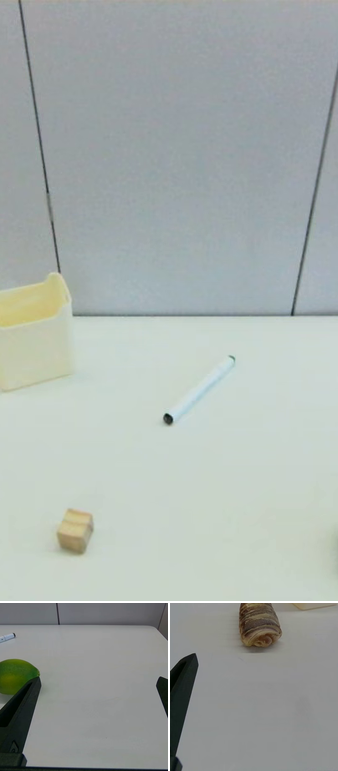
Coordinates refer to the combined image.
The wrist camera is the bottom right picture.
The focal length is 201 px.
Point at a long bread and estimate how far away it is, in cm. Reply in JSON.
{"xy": [259, 621], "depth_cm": 32.2}
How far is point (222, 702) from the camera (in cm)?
25.1
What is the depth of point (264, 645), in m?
0.326
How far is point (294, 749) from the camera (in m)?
0.206
